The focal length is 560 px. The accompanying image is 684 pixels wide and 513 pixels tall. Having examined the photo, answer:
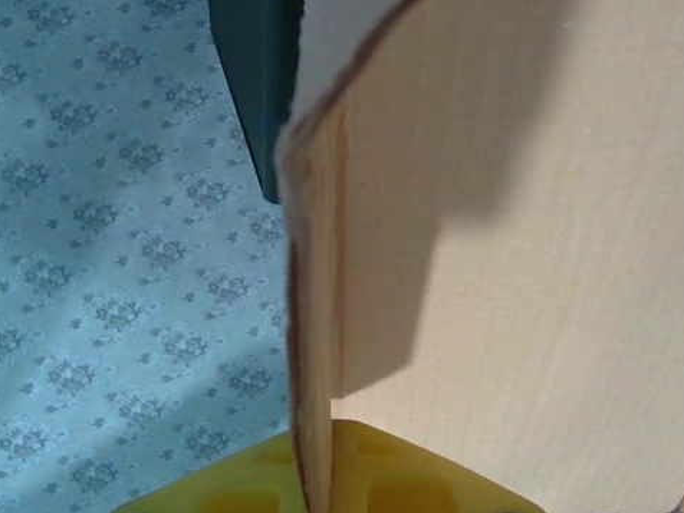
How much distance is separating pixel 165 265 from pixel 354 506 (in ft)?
2.021

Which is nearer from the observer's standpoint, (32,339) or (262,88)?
(262,88)

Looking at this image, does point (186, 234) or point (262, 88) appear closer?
point (262, 88)

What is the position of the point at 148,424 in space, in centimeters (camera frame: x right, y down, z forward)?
(-22.4, 19.4, 64.3)

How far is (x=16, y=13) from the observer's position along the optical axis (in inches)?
23.71

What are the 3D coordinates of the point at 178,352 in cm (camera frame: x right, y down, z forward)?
(-19.1, 11.3, 65.2)

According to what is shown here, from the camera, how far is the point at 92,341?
0.626 meters

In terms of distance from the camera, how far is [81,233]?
2.046 feet

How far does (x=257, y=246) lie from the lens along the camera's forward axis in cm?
67.7

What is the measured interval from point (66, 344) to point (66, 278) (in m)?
0.074

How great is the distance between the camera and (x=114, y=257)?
2.077 feet

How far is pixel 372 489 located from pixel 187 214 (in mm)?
617

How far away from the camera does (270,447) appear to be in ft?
0.267

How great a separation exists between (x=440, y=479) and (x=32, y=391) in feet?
2.150

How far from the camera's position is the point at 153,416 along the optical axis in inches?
25.36

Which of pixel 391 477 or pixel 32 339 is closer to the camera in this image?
pixel 391 477

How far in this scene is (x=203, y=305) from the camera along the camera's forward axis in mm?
660
